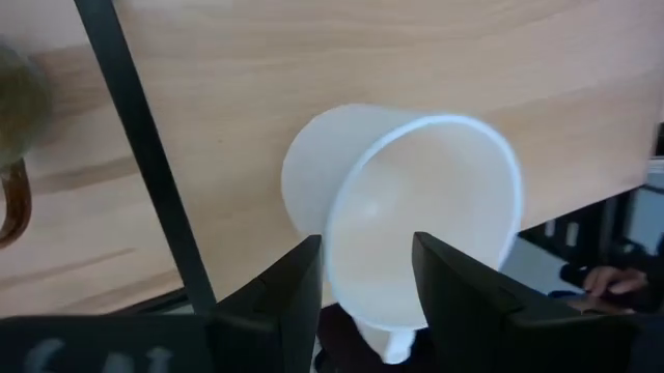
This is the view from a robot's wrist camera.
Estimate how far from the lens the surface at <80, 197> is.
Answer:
0.294 meters from the camera.
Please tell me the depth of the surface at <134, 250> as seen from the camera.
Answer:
Somewhere near 0.323 meters.
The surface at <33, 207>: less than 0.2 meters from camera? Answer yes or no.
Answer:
No.
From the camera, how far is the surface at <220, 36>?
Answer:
Maybe 0.163 meters.
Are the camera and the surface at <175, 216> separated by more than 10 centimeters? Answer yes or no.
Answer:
Yes.
